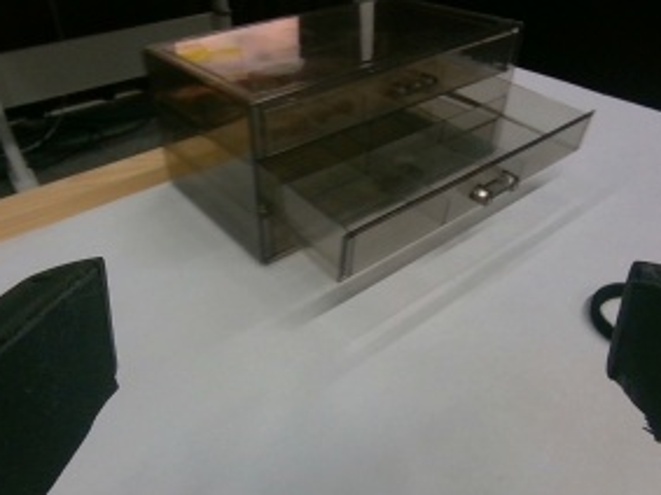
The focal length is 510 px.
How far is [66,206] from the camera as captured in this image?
40.0 centimetres

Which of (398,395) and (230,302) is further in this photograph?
(230,302)

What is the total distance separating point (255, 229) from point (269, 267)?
0.028 meters

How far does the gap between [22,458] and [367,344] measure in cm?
21.2

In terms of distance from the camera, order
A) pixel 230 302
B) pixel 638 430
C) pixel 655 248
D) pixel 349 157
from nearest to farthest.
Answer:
1. pixel 638 430
2. pixel 230 302
3. pixel 349 157
4. pixel 655 248

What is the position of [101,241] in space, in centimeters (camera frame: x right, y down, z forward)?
(-15.2, -0.4, 33.0)

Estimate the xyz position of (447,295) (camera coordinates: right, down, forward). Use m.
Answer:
(0.068, 0.028, 0.296)

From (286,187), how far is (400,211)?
6.1 centimetres

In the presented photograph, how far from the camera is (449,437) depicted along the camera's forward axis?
0.224 meters

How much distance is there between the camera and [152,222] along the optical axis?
1.138ft

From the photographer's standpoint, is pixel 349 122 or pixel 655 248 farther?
pixel 655 248

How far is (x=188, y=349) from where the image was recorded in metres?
0.260

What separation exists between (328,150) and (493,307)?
131 millimetres

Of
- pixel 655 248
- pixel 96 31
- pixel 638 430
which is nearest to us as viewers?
pixel 638 430

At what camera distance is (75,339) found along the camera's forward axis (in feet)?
0.240

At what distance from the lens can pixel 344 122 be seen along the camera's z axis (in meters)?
0.297

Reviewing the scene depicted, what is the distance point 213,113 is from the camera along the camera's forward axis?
0.286 meters

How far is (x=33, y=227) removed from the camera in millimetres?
377

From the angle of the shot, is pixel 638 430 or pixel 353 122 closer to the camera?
pixel 638 430

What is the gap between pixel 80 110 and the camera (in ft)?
6.362

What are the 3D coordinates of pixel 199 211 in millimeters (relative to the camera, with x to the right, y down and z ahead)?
(-94, -26, 359)

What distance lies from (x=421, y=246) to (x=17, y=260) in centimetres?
26.0

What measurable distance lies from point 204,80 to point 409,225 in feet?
0.454
